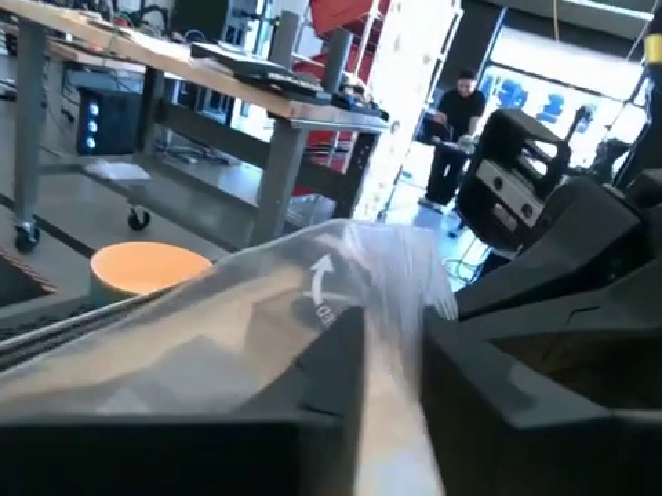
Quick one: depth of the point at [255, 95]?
1.165 meters

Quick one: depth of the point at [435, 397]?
0.081 meters

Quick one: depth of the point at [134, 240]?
2.362 meters

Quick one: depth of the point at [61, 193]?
2.633 meters

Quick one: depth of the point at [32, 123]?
1.775 meters

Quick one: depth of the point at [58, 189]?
2.679 meters

